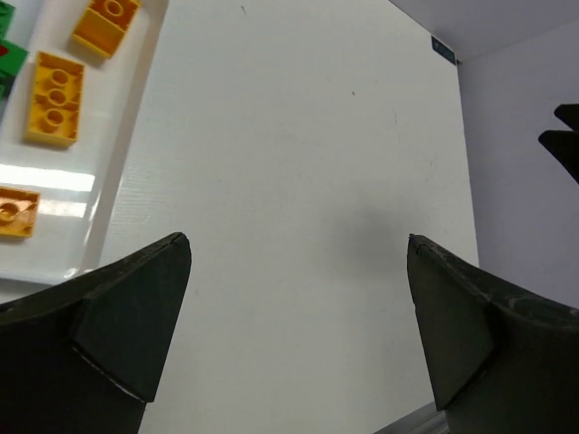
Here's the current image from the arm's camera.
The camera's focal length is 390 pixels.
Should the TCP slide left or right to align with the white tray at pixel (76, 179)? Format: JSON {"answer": "left"}
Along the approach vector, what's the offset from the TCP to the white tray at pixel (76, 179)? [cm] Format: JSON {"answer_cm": 12.6}
